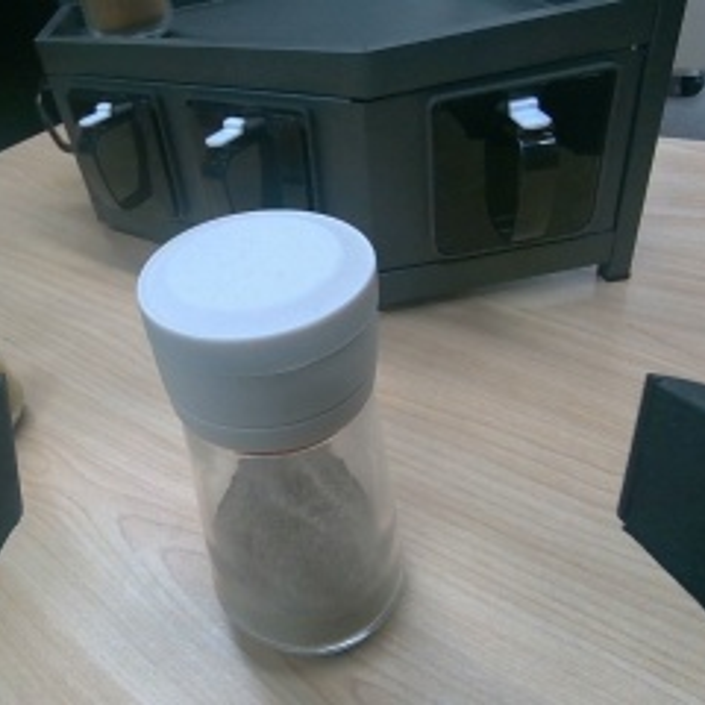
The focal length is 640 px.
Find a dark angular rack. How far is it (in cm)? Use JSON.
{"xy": [403, 60], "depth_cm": 28.5}
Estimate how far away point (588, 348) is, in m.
0.327
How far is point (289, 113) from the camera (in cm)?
32.6
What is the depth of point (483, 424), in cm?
29.8
